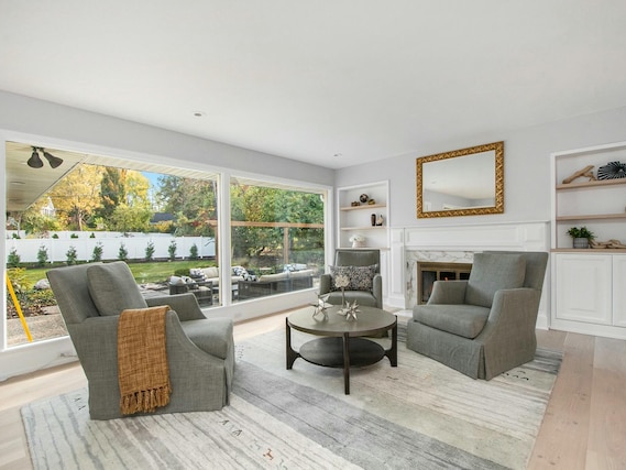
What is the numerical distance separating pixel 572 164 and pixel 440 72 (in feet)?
7.98

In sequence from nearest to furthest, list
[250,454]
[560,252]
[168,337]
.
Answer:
[250,454], [168,337], [560,252]

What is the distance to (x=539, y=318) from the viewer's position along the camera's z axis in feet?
12.4

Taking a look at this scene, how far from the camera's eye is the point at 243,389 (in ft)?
7.88

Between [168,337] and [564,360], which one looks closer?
[168,337]

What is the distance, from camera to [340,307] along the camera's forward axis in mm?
3166

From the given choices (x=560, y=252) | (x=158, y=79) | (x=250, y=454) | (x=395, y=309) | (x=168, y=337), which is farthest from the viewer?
(x=395, y=309)

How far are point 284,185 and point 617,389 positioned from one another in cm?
443

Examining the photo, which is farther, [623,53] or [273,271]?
[273,271]

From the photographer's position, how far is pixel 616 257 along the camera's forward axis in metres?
3.33

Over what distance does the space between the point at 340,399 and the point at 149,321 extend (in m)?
1.34

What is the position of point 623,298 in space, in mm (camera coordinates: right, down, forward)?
(3270, 672, 3307)

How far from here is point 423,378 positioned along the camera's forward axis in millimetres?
2495

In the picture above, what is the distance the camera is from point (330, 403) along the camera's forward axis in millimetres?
2153

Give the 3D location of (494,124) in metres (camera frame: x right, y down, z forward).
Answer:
(2.15, -1.30, 3.77)

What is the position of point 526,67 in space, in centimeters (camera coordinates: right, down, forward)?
(166, -130, 247)

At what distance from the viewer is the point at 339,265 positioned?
14.8ft

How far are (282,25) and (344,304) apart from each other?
248cm

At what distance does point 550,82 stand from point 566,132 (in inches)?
50.3

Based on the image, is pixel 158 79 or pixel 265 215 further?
pixel 265 215

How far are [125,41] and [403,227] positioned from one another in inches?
159

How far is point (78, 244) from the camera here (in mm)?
3321

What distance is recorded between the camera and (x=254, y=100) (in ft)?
10.1
